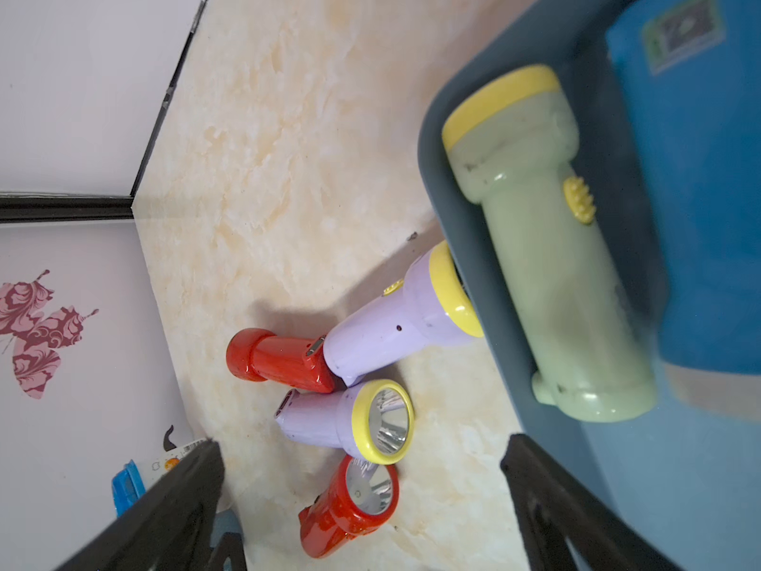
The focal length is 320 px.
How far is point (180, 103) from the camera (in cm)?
41.7
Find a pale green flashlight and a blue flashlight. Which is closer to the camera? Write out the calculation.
Pale green flashlight: pixel (546, 267), depth ≈ 11.9 cm
Blue flashlight: pixel (719, 198), depth ≈ 8.7 cm
Depths: 8.7 < 11.9
Closer to the camera: blue flashlight
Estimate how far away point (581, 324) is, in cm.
11.6
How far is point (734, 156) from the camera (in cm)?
8.5
